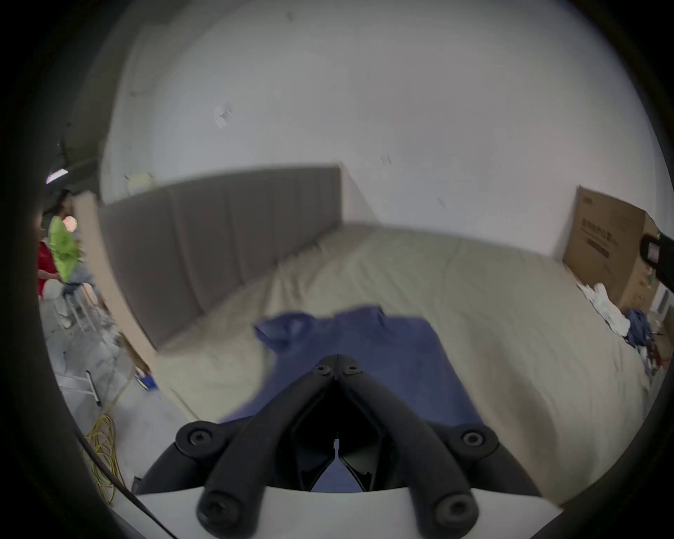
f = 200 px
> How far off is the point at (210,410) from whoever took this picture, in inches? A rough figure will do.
9 inches
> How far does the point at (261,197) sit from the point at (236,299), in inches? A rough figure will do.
13 inches
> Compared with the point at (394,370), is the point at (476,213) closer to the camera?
No
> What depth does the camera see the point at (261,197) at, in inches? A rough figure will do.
22 inches
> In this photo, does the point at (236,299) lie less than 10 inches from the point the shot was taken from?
No
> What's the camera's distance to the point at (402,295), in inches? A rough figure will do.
20 inches
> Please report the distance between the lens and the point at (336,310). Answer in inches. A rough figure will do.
18 inches
